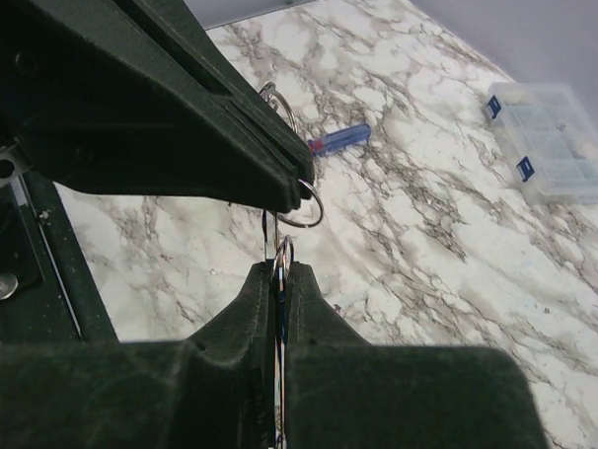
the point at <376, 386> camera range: 30 mm
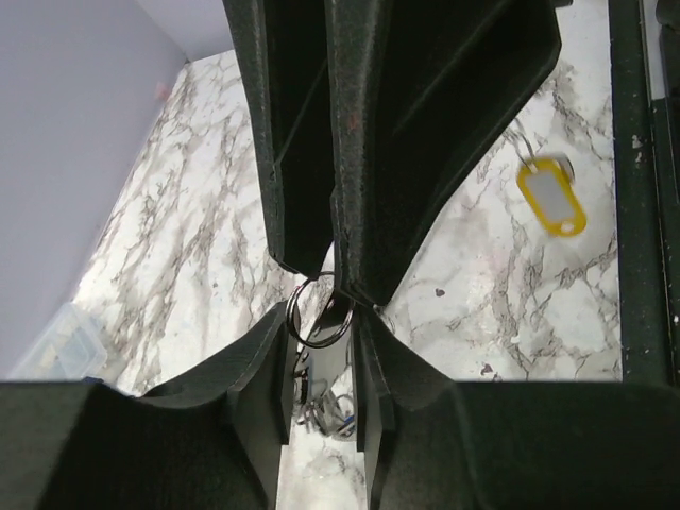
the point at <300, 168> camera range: 106 mm
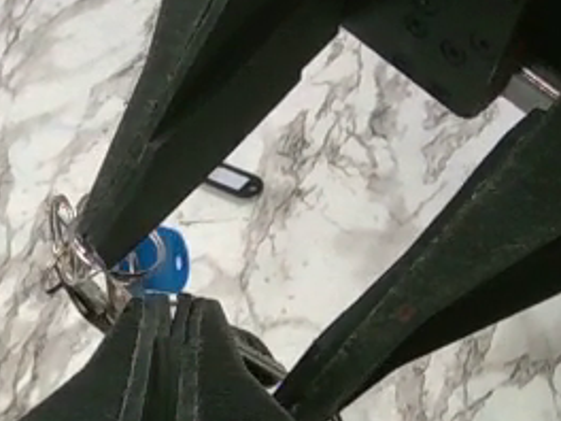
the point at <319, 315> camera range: 467 mm
